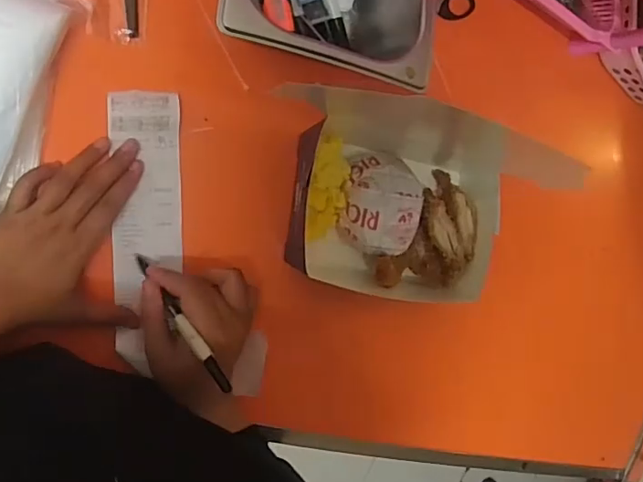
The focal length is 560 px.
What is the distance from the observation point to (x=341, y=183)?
469 mm

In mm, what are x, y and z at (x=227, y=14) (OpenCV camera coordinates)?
(-51, -147, 344)

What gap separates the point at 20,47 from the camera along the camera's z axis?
0.337 metres

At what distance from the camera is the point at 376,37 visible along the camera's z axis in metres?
0.470

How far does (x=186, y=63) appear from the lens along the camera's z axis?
16.91 inches

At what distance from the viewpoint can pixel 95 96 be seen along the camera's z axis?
1.334ft

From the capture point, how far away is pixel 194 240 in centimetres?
44.5

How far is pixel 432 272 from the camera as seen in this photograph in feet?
1.690

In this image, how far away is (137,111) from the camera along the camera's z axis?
0.409 metres

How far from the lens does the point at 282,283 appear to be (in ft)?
1.543
